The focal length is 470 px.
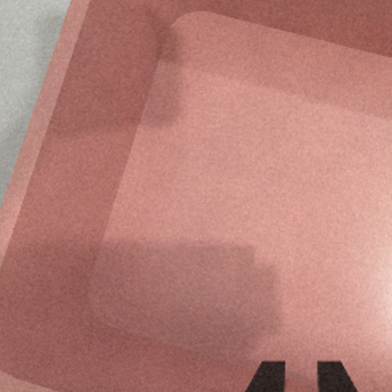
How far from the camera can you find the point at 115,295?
203mm

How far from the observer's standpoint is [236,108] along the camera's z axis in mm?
193

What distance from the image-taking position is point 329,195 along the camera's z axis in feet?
0.599

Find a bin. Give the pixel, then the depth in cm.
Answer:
(389,206), 17.6 cm

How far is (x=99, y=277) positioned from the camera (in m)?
0.205
